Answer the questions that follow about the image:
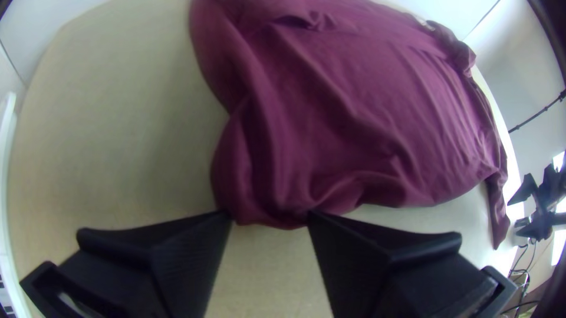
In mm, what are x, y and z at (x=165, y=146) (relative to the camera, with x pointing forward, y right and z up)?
(125, -69, 11)

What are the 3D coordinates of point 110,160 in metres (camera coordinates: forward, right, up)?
(0.114, -0.114, 0.002)

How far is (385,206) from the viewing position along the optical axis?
0.141 m

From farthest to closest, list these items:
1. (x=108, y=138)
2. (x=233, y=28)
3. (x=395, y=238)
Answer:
(x=233, y=28) > (x=108, y=138) > (x=395, y=238)

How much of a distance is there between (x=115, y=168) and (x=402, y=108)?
260 mm

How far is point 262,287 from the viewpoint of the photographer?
11.0 cm

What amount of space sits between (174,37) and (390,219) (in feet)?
0.830

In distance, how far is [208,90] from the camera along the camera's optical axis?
0.142 m

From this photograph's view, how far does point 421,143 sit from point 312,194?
0.133 meters

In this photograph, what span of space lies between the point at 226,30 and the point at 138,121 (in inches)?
4.20

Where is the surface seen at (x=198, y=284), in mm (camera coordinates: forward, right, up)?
(67, -28, -48)

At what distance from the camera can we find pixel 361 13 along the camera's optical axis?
0.717 feet

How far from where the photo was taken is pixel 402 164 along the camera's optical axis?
14.4 centimetres

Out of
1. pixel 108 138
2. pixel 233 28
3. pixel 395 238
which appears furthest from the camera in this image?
pixel 233 28

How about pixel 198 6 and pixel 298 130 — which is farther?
pixel 198 6

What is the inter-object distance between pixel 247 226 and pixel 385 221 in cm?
10.6

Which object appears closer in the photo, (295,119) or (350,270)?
(350,270)

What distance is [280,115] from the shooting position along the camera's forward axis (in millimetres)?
135

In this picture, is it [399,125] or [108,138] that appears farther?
[399,125]

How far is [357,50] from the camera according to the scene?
0.183m

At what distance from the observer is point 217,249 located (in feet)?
0.293

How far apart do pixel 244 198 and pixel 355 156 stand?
0.282ft

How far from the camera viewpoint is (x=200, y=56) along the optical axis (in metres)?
0.150
